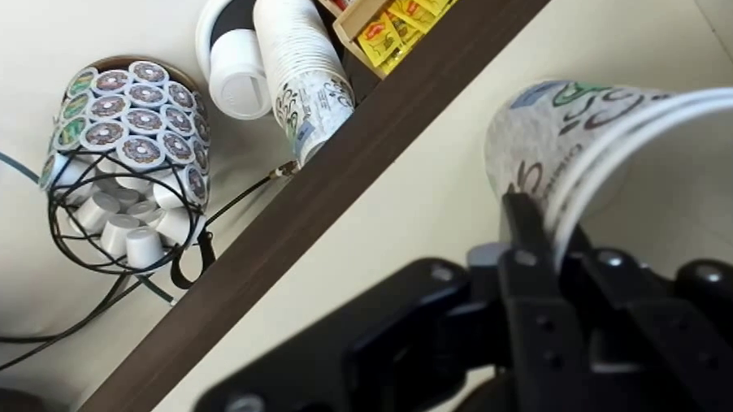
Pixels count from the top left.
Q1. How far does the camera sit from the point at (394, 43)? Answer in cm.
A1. 58.6 cm

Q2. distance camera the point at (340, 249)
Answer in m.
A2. 0.290 m

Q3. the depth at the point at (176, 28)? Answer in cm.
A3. 86.0 cm

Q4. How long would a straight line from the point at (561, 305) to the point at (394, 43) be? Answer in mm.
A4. 517 mm

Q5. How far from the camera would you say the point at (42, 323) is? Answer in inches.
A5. 43.0 in

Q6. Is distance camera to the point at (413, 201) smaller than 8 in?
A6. no

